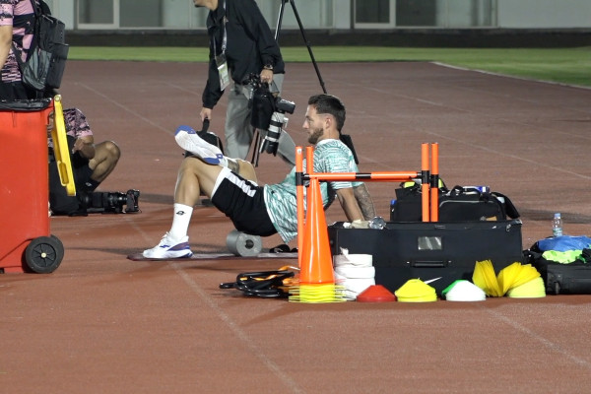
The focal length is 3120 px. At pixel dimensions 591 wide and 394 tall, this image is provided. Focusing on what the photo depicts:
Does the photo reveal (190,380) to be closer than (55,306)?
Yes

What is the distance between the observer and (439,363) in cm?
1478

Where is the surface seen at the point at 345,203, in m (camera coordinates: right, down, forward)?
(0.33, 0.04, 20.41)

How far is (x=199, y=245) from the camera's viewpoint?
2373cm

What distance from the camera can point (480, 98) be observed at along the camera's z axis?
2215 inches

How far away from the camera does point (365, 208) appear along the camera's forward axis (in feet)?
69.8

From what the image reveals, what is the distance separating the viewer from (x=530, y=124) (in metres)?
46.7

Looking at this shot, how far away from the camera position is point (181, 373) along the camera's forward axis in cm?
1436

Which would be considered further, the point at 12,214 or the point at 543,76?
the point at 543,76

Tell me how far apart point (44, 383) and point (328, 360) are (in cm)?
160

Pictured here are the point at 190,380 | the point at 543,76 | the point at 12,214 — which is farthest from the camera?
the point at 543,76

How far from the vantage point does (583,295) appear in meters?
18.7

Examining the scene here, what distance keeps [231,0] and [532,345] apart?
1174 cm

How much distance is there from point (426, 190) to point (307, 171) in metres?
0.74

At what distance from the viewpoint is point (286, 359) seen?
15.1 metres

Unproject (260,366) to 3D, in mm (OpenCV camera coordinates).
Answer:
(-165, 802, 14734)

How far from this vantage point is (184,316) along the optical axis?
17.4 metres

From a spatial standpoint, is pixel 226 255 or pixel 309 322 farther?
pixel 226 255

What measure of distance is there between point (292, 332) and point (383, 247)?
2202 millimetres

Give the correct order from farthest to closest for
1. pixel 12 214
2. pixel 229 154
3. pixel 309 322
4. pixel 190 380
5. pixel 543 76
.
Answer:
pixel 543 76 > pixel 229 154 > pixel 12 214 > pixel 309 322 > pixel 190 380

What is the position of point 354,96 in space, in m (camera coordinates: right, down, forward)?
(1.10, -1.89, 58.50)

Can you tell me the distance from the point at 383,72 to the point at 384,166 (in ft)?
121

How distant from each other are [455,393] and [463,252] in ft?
16.7
